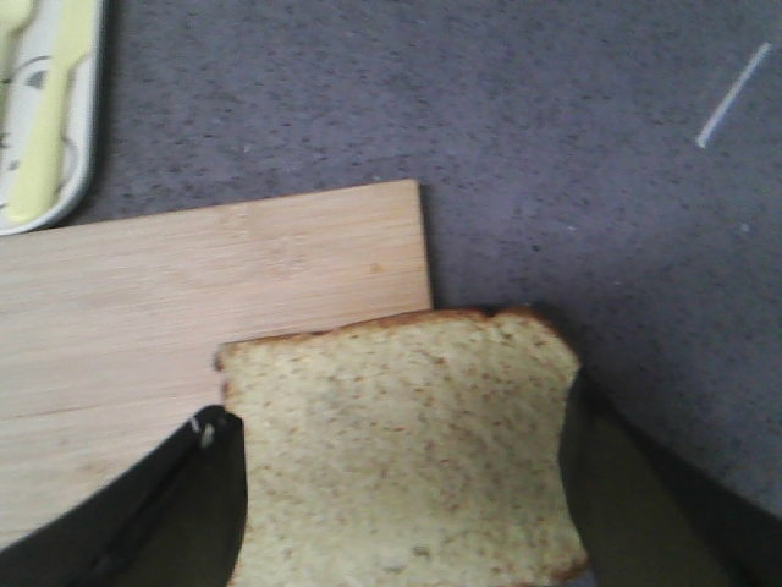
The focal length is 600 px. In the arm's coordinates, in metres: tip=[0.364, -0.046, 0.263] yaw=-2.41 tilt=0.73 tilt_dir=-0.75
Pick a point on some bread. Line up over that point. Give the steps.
Bread: at (397, 446)
Going straight down, the gripper lands at: (426, 477)
Offset right in the image ~ -0.011 m
Offset up in the image ~ 0.011 m
Image right, in the arm's axes = (cos(yaw), sin(yaw)) = (cos(-2.41), sin(-2.41)) = (-0.744, -0.668)
Image up, in the arm's axes = (-sin(yaw), cos(yaw)) = (0.668, -0.744)
Move = offset right * image right + offset up * image up = -0.011 * (-0.744, -0.668) + 0.011 * (0.668, -0.744) = (0.016, -0.001) m
New position = tip + move = (0.364, -0.046) + (0.016, -0.001) = (0.380, -0.047) m
Length of the move = sqrt(0.016**2 + (-0.001)**2) = 0.016 m
Lined up already (within 0.02 m)? 0.016 < 0.02, so yes
